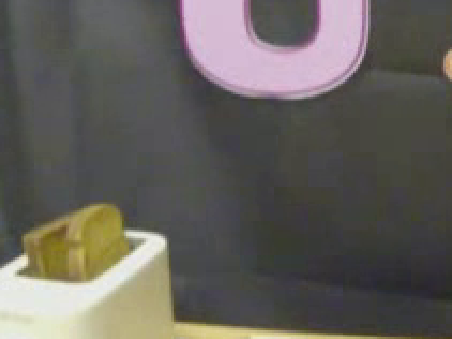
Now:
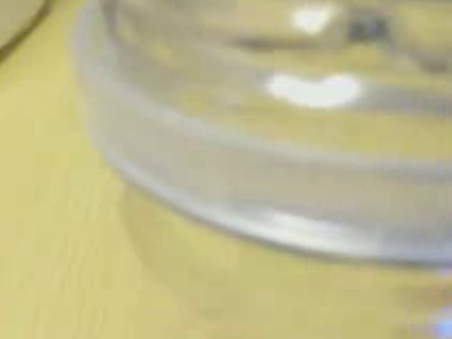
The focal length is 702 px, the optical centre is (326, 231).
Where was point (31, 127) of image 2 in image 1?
out of view
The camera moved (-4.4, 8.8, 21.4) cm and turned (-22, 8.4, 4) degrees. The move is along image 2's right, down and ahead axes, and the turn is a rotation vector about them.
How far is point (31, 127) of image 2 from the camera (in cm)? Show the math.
Match in image 1: out of view, so can't triangulate
Depth by eye ≈ 35.6 cm
